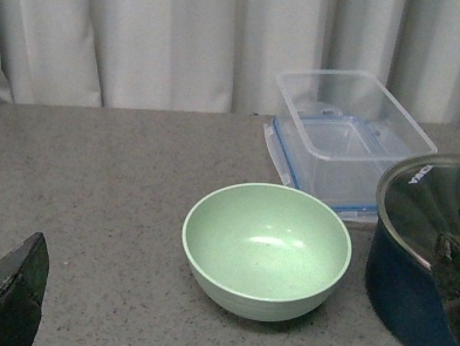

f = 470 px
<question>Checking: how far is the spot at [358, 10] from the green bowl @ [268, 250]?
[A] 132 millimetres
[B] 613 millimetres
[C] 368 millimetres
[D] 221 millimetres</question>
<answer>C</answer>
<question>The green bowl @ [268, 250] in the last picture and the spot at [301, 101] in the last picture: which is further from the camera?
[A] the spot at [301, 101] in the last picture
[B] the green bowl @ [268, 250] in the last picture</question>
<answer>A</answer>
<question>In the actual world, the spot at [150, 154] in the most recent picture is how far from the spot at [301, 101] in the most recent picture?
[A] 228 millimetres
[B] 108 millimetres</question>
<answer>A</answer>
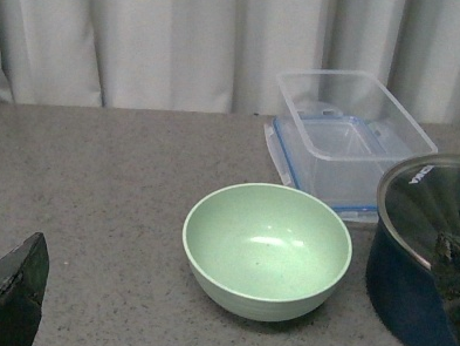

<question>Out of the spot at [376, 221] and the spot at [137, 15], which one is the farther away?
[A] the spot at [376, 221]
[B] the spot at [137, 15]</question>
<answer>B</answer>
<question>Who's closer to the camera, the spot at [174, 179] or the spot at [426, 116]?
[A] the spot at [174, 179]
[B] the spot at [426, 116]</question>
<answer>A</answer>
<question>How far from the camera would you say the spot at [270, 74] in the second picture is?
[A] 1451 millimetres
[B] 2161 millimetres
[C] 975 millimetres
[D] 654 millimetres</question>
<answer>D</answer>
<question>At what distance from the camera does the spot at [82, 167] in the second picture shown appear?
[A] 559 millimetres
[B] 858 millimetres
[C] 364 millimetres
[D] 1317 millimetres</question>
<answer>A</answer>
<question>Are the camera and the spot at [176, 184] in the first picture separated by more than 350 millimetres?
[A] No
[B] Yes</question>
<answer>B</answer>
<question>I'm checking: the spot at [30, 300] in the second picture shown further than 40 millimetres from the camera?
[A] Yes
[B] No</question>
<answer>A</answer>
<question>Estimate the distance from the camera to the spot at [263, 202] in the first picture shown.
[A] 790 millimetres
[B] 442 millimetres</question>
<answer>B</answer>
